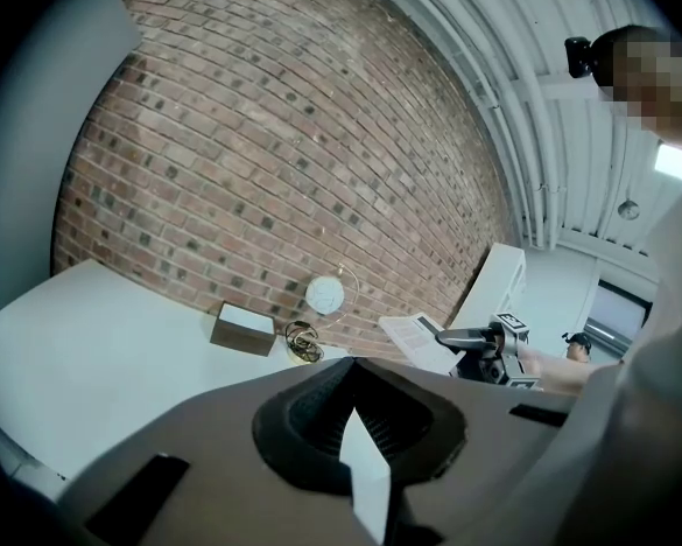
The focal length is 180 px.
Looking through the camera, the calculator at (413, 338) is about 270 mm away.
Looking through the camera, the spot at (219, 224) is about 515 mm away.
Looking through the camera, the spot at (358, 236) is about 731 mm away.
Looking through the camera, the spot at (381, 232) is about 771 mm away.
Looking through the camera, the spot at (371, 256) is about 789 mm away.
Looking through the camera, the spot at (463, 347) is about 245 mm away.
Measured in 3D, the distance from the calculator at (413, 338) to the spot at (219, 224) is 636 mm.
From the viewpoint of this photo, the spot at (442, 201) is 860 mm away.
